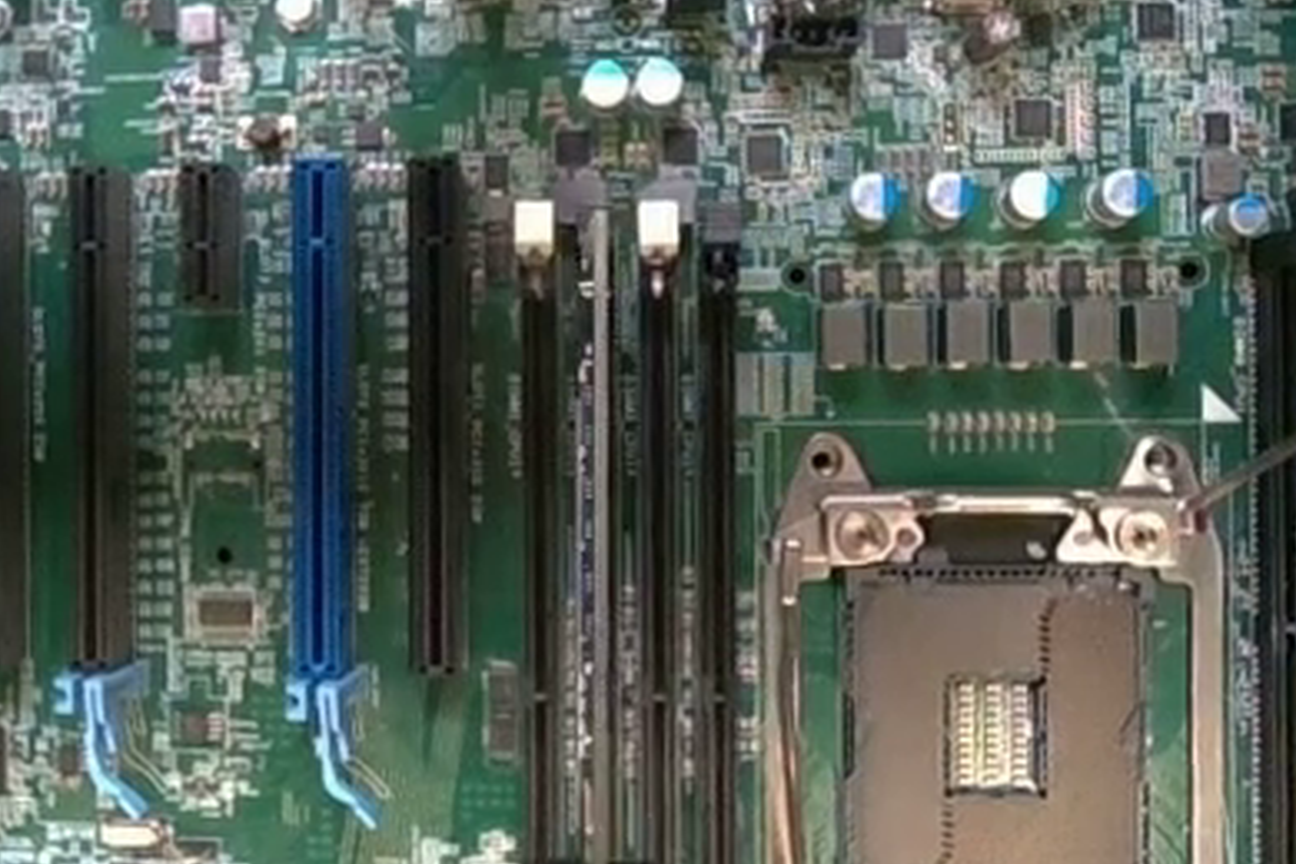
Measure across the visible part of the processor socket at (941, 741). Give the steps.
True size: about 7.8 cm
Opposite edges: (765, 741), (1224, 741)
Size in pixels = 1224 - 765 = 459 px
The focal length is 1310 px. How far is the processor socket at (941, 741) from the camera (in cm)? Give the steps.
Depth = focal length * true size / size in pixels = 1310 * 7.8 / 459 = 22.3 cm
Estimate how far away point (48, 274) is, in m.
0.241
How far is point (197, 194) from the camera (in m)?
0.230
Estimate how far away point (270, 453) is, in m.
0.238
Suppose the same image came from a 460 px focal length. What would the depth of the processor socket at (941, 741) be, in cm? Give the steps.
Depth = focal length * true size / size in pixels = 460 * 7.8 / 459 = 7.8 cm
